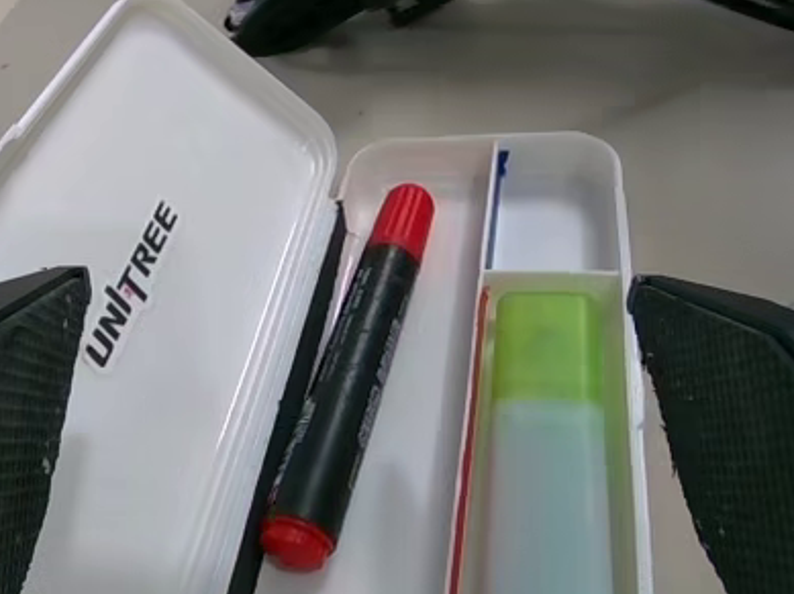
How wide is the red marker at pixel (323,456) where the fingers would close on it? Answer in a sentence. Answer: Edge to edge, the red marker at pixel (323,456) spans 0.7 inches.
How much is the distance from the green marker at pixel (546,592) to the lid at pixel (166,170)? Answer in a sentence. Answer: The estimated distance from the lid at pixel (166,170) to the green marker at pixel (546,592) is 5.8 inches.
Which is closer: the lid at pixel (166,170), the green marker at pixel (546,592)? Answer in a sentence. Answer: Between the lid at pixel (166,170) and the green marker at pixel (546,592), the lens is nearest to the green marker.
